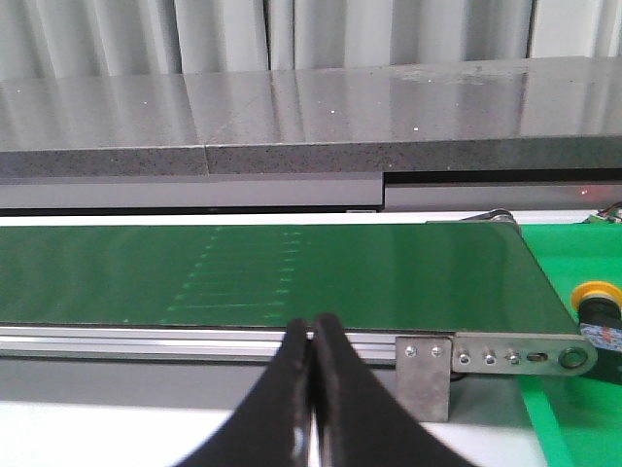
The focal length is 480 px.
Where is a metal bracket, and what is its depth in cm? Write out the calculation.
Pixel: (428, 374)
Endpoints: (396, 379), (449, 380)
Span in the image = √((449 − 396)² + (380 − 379)²) = 53 px
Physical span ≈ 3.3 cm
Distance = focal length × physical span / span in the image = 480 × 3.3 / 53 = 29.9 cm
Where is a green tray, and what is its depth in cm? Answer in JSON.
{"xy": [573, 419], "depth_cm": 31.4}
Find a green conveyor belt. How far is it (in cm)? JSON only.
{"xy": [263, 273], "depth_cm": 37.1}
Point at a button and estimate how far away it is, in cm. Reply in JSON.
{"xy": [598, 309], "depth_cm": 36.5}
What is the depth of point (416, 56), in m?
1.167
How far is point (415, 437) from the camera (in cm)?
6.6
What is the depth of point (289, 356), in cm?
9.2
